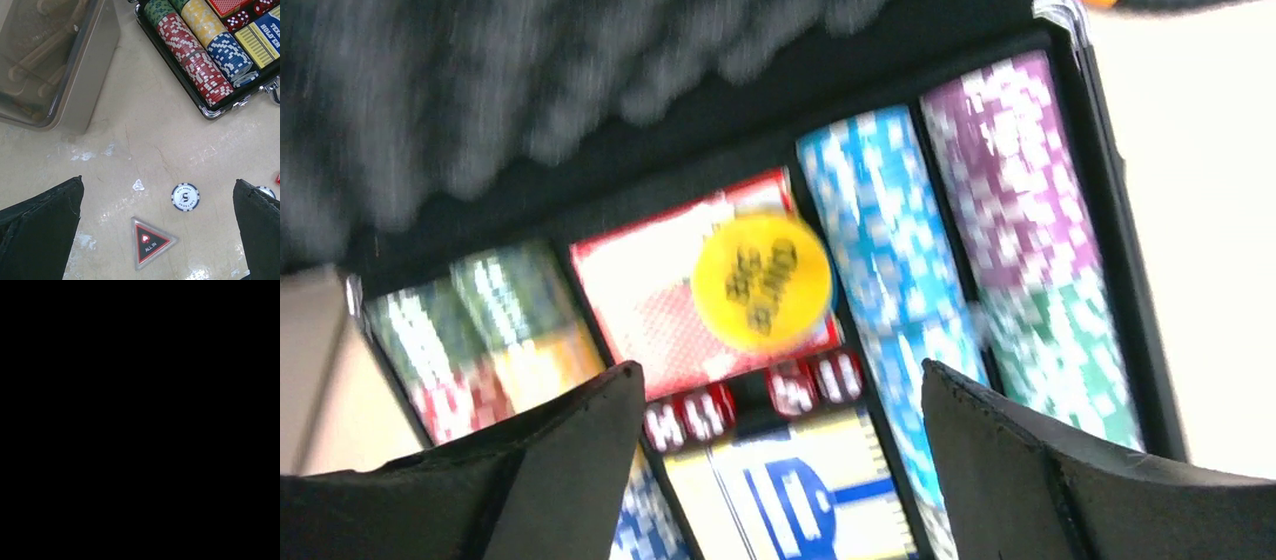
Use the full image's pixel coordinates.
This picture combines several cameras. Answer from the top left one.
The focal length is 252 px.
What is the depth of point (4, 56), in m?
0.205
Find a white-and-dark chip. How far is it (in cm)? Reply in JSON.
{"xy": [184, 196], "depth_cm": 35.7}
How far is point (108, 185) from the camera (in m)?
0.369
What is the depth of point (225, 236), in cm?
34.7
